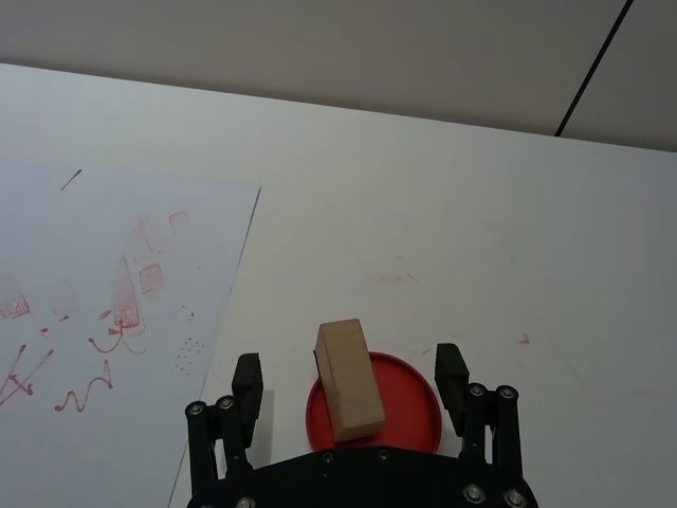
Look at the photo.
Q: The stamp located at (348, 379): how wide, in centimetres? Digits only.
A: 2.6
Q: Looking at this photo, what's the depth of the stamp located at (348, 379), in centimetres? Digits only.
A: 19.3
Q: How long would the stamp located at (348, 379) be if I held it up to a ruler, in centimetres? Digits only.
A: 5.5
